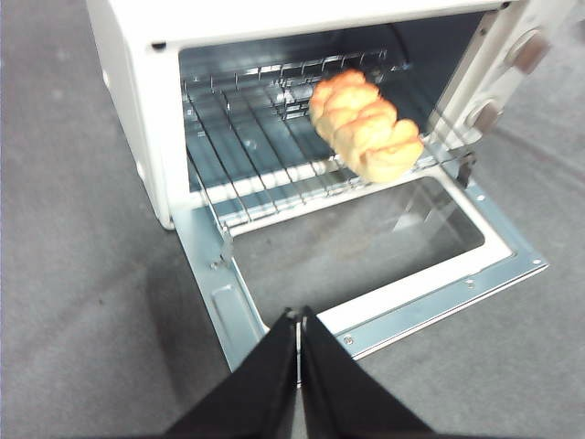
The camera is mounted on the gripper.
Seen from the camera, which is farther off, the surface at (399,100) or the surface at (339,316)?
Seen from the camera, of the surface at (399,100) and the surface at (339,316) the further one is the surface at (399,100).
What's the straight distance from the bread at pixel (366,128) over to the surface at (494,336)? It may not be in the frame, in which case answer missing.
Between the bread at pixel (366,128) and the surface at (494,336), the distance is 217 mm.
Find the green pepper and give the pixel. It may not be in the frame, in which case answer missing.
missing
